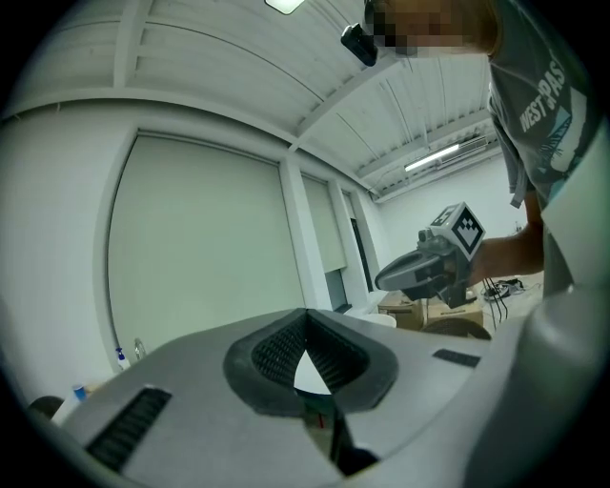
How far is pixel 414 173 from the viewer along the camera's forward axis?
2905mm

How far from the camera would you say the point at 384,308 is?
1.457 m

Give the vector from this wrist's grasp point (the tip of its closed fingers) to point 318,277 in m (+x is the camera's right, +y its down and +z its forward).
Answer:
(0.127, 0.298, 1.267)

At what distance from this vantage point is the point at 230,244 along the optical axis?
102.7 centimetres

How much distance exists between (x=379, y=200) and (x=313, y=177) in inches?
93.49

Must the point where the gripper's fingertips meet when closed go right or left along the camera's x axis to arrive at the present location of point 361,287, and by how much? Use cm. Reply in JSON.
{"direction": "right", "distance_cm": 81.5}

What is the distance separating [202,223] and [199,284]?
1.416ft

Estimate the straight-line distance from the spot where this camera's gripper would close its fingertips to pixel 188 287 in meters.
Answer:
1.012

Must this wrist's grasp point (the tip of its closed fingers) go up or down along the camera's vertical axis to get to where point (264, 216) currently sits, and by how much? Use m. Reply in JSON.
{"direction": "up", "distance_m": 0.291}

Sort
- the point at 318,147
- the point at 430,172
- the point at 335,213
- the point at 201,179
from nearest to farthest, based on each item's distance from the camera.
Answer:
the point at 201,179, the point at 318,147, the point at 335,213, the point at 430,172

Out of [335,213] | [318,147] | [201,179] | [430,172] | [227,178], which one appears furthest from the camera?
[430,172]

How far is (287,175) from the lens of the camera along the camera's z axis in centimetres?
151.8

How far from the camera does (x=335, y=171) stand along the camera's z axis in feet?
7.546

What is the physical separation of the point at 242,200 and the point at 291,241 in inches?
24.27

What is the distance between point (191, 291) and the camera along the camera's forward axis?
2.465ft

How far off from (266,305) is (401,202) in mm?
3989

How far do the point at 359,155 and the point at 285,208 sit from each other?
1755mm

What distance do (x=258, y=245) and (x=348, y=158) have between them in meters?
2.127

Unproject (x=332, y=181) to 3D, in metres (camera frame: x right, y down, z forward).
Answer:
(0.450, -1.004, 2.258)

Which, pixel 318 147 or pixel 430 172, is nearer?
pixel 318 147

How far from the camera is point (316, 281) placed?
1.340 meters

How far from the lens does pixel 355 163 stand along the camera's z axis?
93.85 inches

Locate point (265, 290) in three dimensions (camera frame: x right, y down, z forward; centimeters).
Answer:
(-32.6, 39.9, 113.1)

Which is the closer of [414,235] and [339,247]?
[339,247]

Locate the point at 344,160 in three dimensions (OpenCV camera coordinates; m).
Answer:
(0.690, -1.422, 2.267)

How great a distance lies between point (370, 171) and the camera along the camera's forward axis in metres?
2.467

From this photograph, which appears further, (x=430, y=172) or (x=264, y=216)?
(x=430, y=172)
